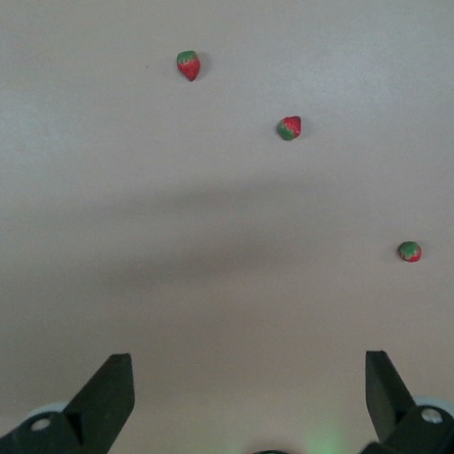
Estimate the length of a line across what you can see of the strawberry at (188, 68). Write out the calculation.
True size ≈ 3.7 cm
Edge pixels: (188, 51), (188, 79)
Size in pixels = 79 - 51 = 28 px
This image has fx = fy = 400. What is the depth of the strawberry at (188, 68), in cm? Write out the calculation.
Distance from the camera = focal length × true size / size in pixels = 400 × 3.7 / 28 = 52.9 cm
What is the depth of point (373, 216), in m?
0.609
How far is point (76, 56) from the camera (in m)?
0.567
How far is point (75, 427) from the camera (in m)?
0.113
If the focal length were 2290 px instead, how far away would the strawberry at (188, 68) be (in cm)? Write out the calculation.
Distance from the camera = focal length × true size / size in pixels = 2290 × 3.7 / 28 = 302.6 cm
